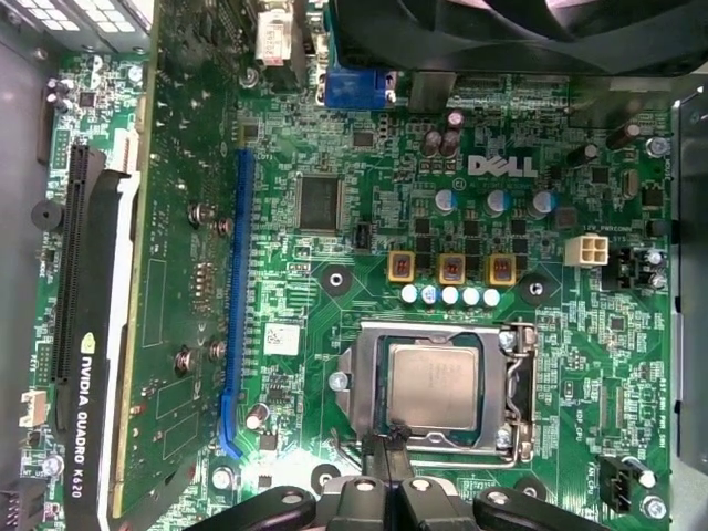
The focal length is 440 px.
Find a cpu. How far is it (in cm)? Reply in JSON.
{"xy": [434, 382], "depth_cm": 15.8}
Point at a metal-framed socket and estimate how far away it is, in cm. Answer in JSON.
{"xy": [511, 387], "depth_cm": 16.0}
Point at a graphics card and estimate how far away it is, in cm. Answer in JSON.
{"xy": [83, 333], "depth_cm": 9.9}
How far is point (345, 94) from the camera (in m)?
0.164
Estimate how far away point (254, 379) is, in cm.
16.7
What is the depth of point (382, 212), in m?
0.168
